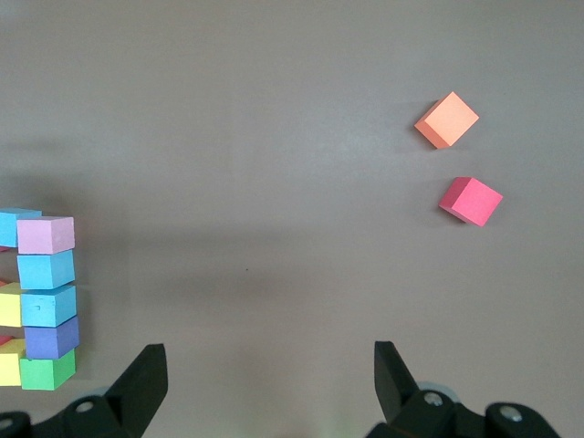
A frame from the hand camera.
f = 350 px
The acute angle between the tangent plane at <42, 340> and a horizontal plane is 1°.
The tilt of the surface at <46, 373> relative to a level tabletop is 3°.
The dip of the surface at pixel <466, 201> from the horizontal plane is 2°.
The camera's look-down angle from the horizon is 83°.
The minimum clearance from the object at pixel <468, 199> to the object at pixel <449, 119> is 57 millimeters.
